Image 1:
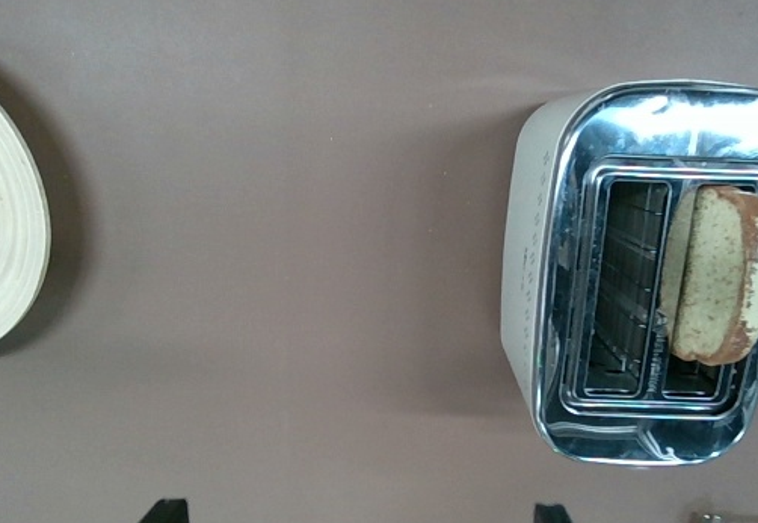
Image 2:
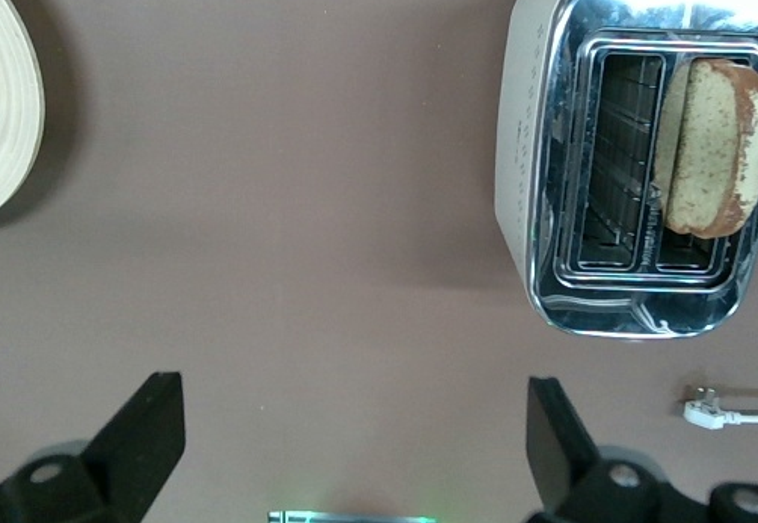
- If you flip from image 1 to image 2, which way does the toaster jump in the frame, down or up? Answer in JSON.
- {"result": "up"}
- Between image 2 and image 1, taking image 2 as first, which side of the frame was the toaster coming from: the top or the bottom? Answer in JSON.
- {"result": "the top"}
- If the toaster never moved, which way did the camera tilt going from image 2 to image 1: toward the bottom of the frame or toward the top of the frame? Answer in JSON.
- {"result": "toward the top of the frame"}
